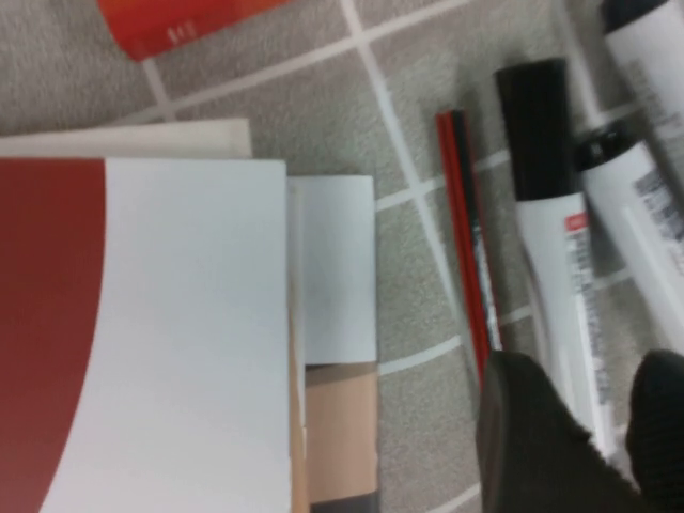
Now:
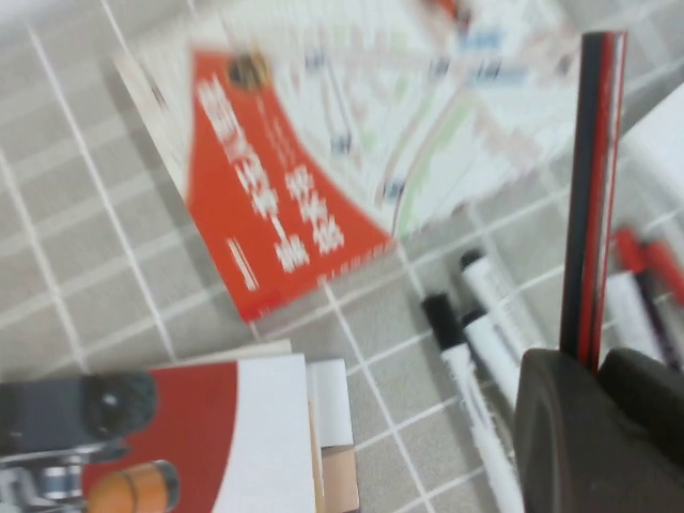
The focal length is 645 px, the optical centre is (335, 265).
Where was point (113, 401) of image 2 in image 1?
out of view
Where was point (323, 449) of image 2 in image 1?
[309, 369]
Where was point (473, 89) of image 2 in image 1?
out of view
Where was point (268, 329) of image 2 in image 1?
[191, 83]
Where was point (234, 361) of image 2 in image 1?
[98, 160]
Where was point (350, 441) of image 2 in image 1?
[370, 357]
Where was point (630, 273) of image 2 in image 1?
out of view
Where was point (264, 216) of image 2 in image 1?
out of view
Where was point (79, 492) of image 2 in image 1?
out of view
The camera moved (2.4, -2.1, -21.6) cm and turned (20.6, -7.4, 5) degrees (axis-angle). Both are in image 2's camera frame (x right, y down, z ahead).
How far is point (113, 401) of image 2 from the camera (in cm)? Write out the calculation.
Same point in image 1: out of view, so can't triangulate
Estimated depth ≈ 35.8 cm
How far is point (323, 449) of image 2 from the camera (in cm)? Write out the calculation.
Same point in image 1: (309, 369)
Lens distortion: small
Corrected for the turn = (309, 369) rotated by (-20.6, 7.4, -5) degrees = (417, 633)
Disparity in y = 633 - 449 = 184 px
Pixels from centre = 633 - 265 = 368 px
Depth = (focal length × move down - pixels from centre × move ahead) / disparity = (645 × (-2.1) - 368 × (-21.6)) / 184 = (-1354.5 - (-7948.8)) / 184 = 6594.3 / 184 = 35.8 cm
